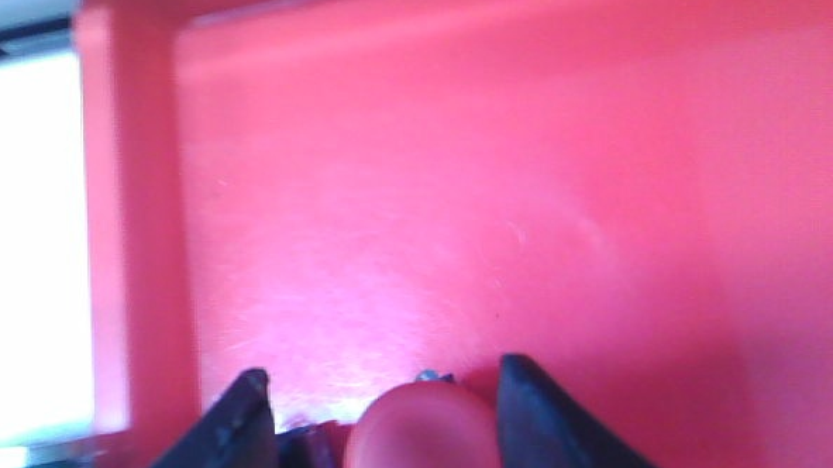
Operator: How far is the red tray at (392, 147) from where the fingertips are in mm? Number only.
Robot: 152
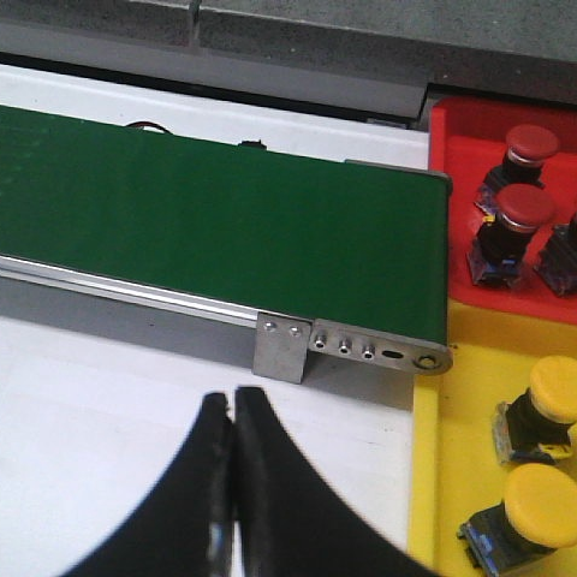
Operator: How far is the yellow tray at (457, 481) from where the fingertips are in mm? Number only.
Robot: 288
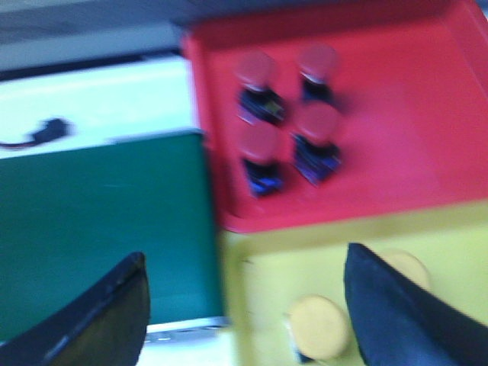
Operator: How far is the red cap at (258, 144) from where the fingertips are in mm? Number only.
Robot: 196
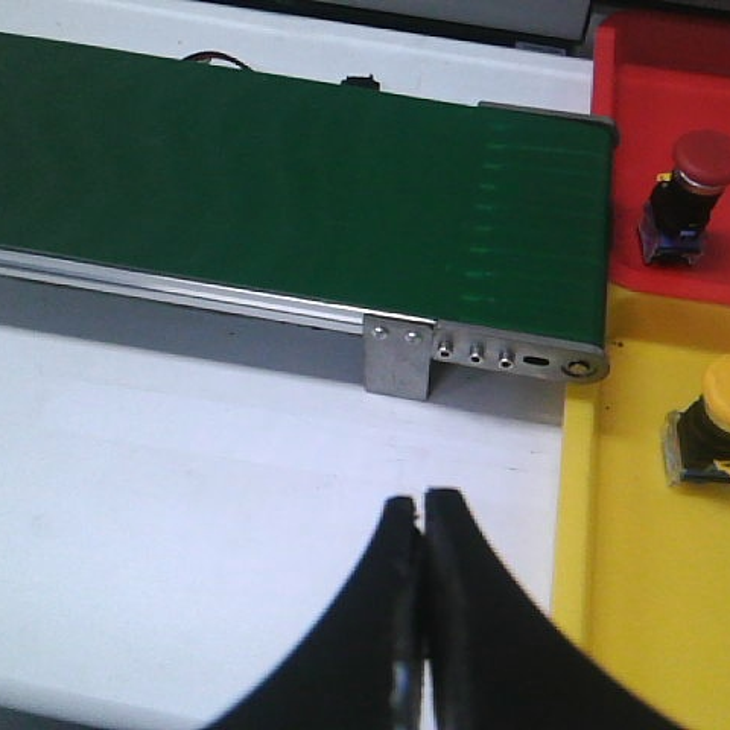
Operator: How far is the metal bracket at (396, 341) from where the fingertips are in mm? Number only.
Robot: 239
